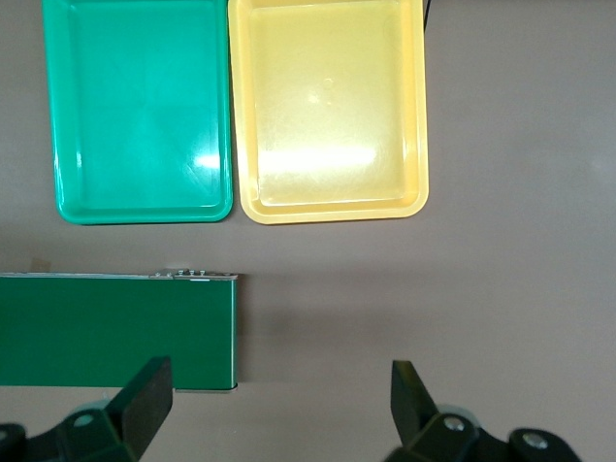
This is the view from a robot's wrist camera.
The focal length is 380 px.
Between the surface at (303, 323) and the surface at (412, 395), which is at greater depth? surface at (303, 323)
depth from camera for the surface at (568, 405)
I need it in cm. 57.1
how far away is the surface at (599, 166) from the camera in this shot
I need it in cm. 54.7
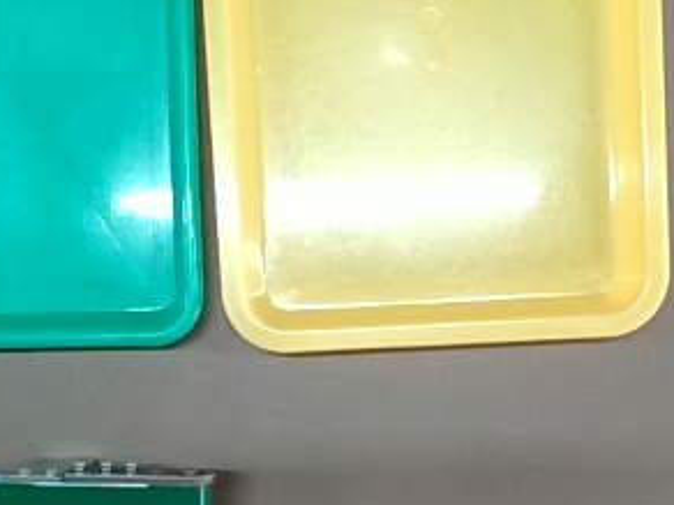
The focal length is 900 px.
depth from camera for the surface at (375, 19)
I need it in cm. 56.5
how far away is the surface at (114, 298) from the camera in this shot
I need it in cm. 56.2
